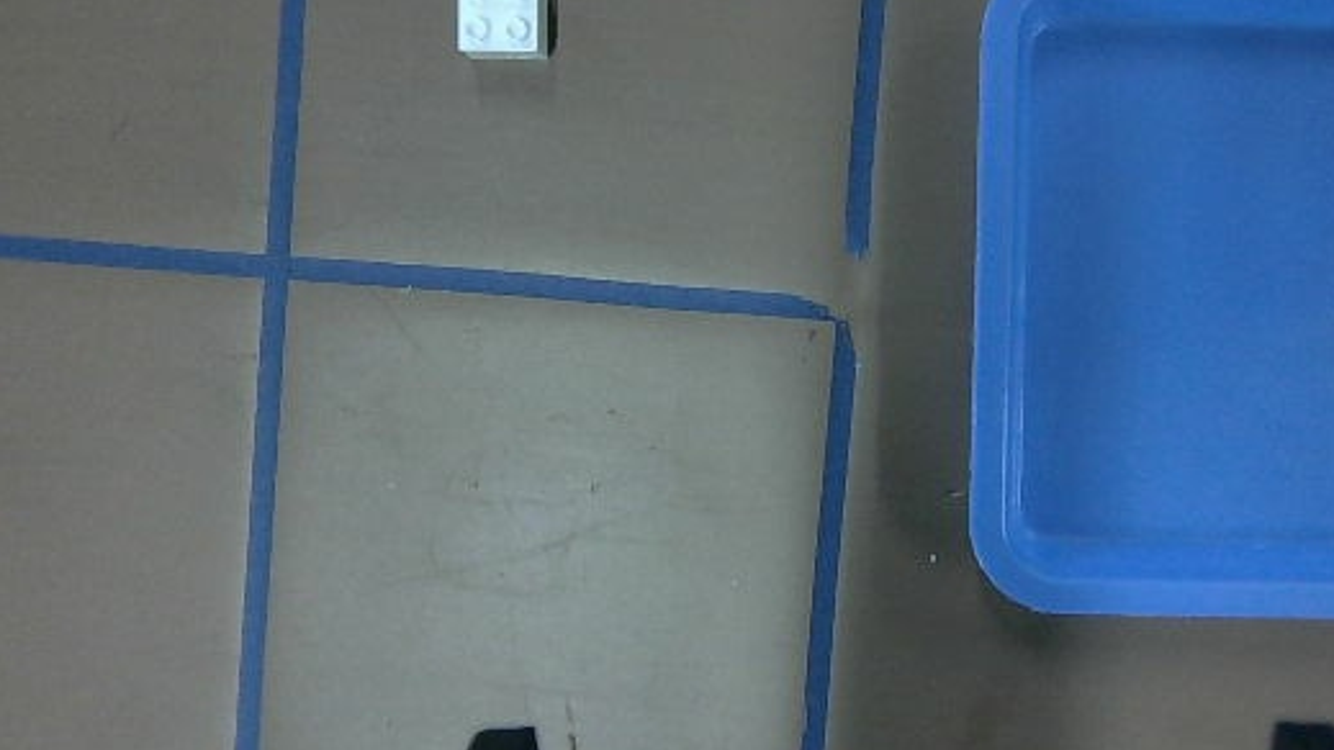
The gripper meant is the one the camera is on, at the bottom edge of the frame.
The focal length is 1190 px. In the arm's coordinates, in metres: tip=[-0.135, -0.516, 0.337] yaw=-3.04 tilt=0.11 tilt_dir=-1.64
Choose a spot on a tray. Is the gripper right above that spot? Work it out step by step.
Tray: at (1307, 363)
Where the gripper would land: (840, 443)
Error right in the picture ≈ 0.198 m
Error up in the picture ≈ 0.031 m
Picture right, in the arm's axes = (cos(yaw), sin(yaw)) = (cos(-3.04), sin(-3.04)) = (-0.995, -0.101)
Picture up, in the arm's axes = (-sin(yaw), cos(yaw)) = (0.101, -0.995)
Move = error right * picture right + error up * picture up = 0.198 * (-0.995, -0.101) + 0.031 * (0.101, -0.995) = (-0.194, -0.051) m
Target = tip + move = (-0.135, -0.516) + (-0.194, -0.051) = (-0.329, -0.567) m
Length of the move = sqrt((-0.194)^2 + (-0.051)^2) = 0.201 m
Lined up (within 0.02 m)? 0.201 >= 0.02, so no
